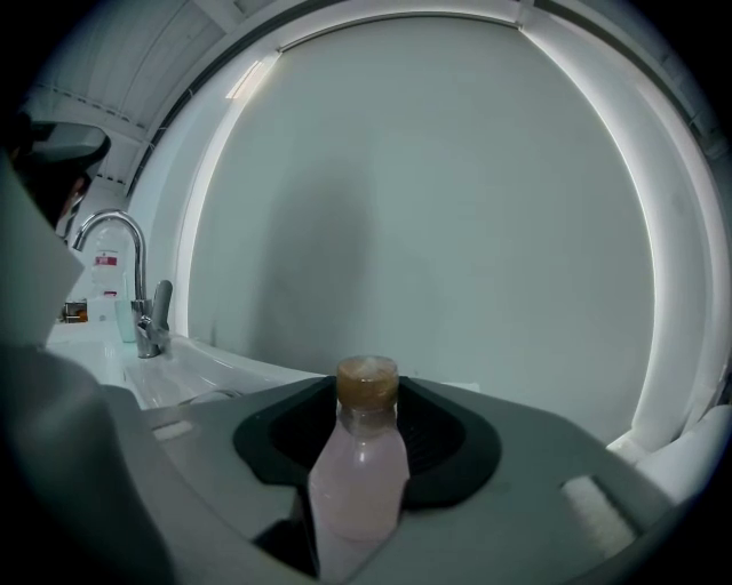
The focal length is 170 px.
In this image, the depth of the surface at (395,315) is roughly eleven inches.
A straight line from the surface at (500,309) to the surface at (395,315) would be seven inches long.
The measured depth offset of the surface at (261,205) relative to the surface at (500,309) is five inches.
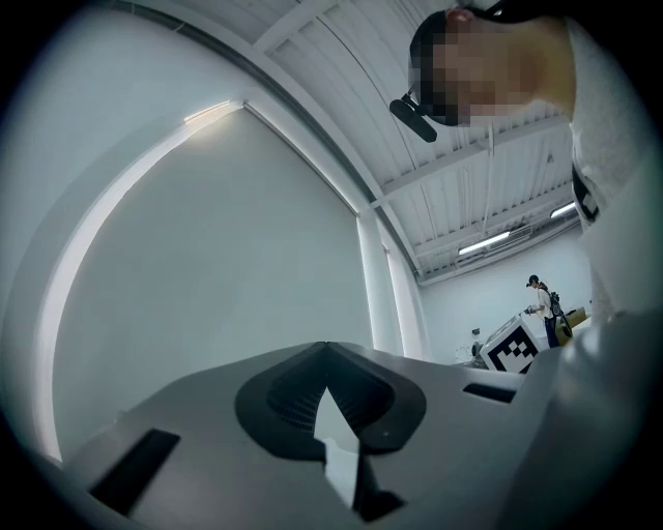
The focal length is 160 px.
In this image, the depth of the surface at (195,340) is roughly twelve inches.
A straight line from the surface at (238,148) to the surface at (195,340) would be thirty-five inches long.
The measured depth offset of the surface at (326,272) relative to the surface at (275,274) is thirteen inches.
